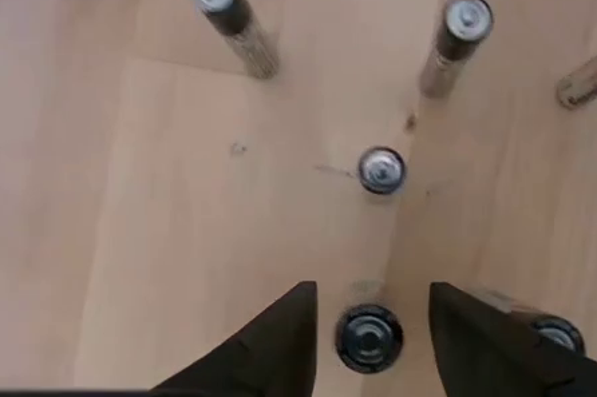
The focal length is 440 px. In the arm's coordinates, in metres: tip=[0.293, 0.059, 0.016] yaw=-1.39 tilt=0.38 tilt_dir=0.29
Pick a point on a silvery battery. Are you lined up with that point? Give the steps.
Silvery battery: pixel (222, 2)
Going straight down, the gripper lands at: (379, 287)
Offset right in the picture ≈ -0.035 m
Offset up in the picture ≈ 0.066 m
Picture right, in the arm's axes = (cos(yaw), sin(yaw)) = (cos(-1.39), sin(-1.39)) = (0.180, -0.984)
Picture up, in the arm's axes = (-sin(yaw), cos(yaw)) = (0.984, 0.180)
Move = offset right · picture right + offset up · picture up = -0.035 · (0.180, -0.984) + 0.066 · (0.984, 0.180) = (0.059, 0.046) m
Target = tip + move = (0.293, 0.059) + (0.059, 0.046) = (0.352, 0.105) m
Length of the move = √(0.059² + 0.046²) = 0.075 m
Lined up (within 0.02 m)? 0.075 ≥ 0.02, so no
